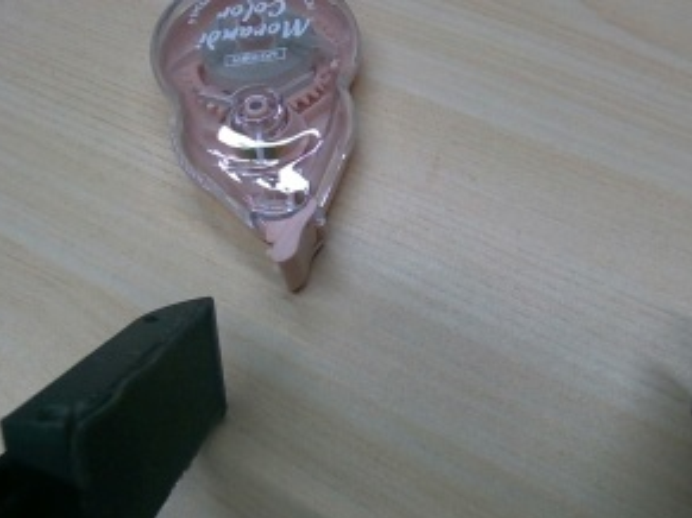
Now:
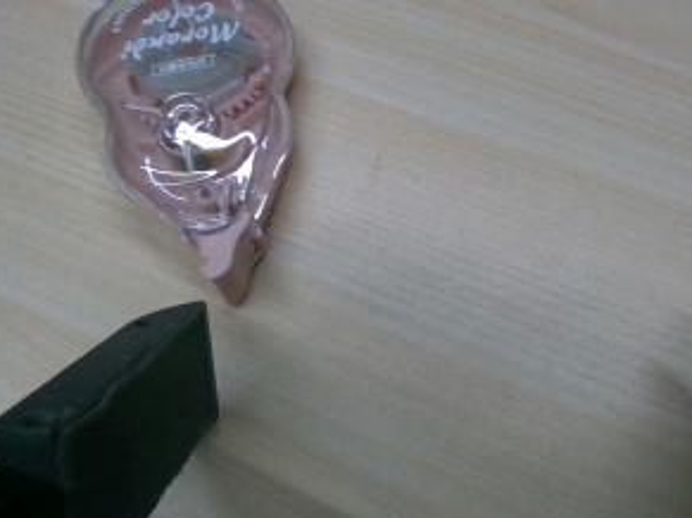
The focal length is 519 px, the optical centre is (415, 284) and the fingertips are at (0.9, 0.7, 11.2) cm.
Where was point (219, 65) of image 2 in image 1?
[289, 59]
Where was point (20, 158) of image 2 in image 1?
[90, 140]
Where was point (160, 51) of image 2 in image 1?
[232, 43]
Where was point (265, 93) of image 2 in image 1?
[330, 89]
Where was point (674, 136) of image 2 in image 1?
out of view
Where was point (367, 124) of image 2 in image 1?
[427, 125]
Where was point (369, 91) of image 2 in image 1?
[430, 93]
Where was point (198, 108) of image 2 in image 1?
[267, 99]
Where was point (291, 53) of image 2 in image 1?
[356, 52]
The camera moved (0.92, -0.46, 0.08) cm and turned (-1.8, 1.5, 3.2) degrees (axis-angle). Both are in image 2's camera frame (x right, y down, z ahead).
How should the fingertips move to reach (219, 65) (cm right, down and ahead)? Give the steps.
Match in image 1: (289, 59)
Lens distortion: small
With the camera's turn undone = (289, 59) rotated by (1.8, -1.5, -3.2) degrees = (259, 46)
Parallax in x = 259 − 219 = 40 px
Pixels from centre = 259 − 415 = -156 px
Depth = (focal length × move right − pixels from centre × move ahead) ÷ parallax = (519 × 0.92 − (-156) × 0.08) ÷ 40 = (477.48 − (-12.48)) ÷ 40 = 489.96 ÷ 40 = 12.2 cm
Right of the camera = (x − centre x) × depth ÷ focal length = (219 − 415) × 12.2 ÷ 519 = -4.6 cm
Down from the camera = (y − centre y) × depth ÷ focal length = (65 − 284) × 12.2 ÷ 519 = -5.1 cm
From the fingertips = (right, down, depth) − fingertips = (-4.6, -5.1, 12.2) − (0.9, 0.7, 11.2) = (-5.5, -5.8, 1.0) cm
Between the fingers? no
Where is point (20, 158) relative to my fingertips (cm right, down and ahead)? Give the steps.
Match in image 1: (90, 140)
Lens distortion: small
With the camera's turn undone = (90, 140) rotated by (1.8, -1.5, -3.2) degrees = (60, 139)
Parallax in x = 60 − 20 = 40 px
Pixels from centre = 60 − 415 = -355 px
Depth = (focal length × move right − pixels from centre × move ahead) ÷ parallax = (519 × 0.92 − (-355) × 0.08) ÷ 40 = (477.48 − (-28.4)) ÷ 40 = 505.88 ÷ 40 = 12.6 cm
Right of the camera = (x − centre x) × depth ÷ focal length = (20 − 415) × 12.6 ÷ 519 = -9.6 cm
Down from the camera = (y − centre y) × depth ÷ focal length = (158 − 284) × 12.6 ÷ 519 = -3.1 cm
From the fingertips = (right, down, depth) − fingertips = (-9.6, -3.1, 12.6) − (0.9, 0.7, 11.2) = (-10.5, -3.8, 1.4) cm
Between the fingers? no
